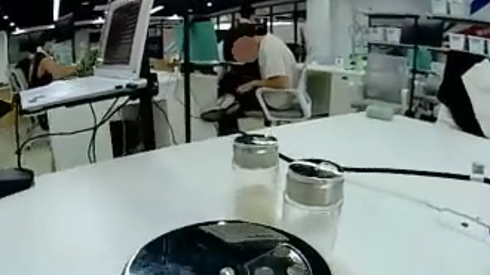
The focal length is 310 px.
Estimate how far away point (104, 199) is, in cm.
37.3
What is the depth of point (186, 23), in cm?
166.8
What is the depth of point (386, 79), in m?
2.759
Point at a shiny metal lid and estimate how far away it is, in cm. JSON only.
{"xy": [253, 150], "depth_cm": 28.4}
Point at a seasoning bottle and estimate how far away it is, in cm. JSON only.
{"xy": [312, 182], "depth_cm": 21.3}
